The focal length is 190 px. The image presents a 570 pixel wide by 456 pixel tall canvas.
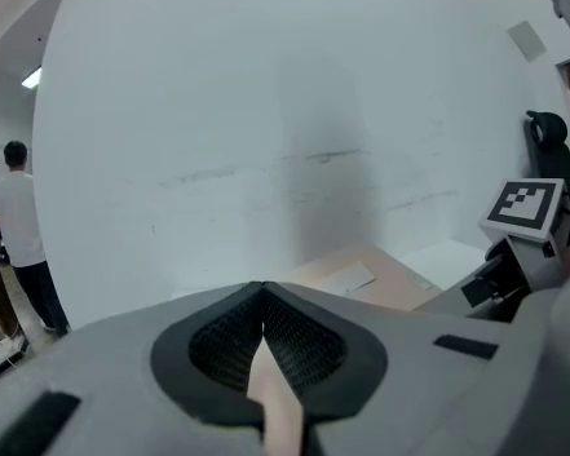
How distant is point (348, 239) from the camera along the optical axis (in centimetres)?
49.7

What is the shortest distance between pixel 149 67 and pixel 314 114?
47.4cm

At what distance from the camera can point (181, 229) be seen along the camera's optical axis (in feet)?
1.471

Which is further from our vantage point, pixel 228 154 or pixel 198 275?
pixel 198 275

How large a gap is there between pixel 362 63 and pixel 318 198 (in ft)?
1.279

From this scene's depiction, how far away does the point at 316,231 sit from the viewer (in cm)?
48.3

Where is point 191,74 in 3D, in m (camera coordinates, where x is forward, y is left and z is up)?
(0.358, 0.231, 0.382)

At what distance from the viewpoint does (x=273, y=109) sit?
15.91 inches

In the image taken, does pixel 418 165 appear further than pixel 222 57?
Yes

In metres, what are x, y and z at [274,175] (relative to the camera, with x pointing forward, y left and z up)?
(0.441, 0.023, 0.123)

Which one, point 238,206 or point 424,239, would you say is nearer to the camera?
point 238,206

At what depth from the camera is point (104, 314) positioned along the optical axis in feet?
1.618

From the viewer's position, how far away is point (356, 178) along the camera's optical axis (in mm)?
463

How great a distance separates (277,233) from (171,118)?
393mm

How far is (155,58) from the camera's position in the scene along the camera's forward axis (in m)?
0.331

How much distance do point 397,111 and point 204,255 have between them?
2.080 ft

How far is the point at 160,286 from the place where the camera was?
1.577ft

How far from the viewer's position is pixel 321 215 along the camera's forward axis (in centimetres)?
47.4

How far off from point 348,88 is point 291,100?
0.156 m

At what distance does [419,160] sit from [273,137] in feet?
1.340

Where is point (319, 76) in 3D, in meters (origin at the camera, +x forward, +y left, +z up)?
(0.396, -0.099, 0.371)
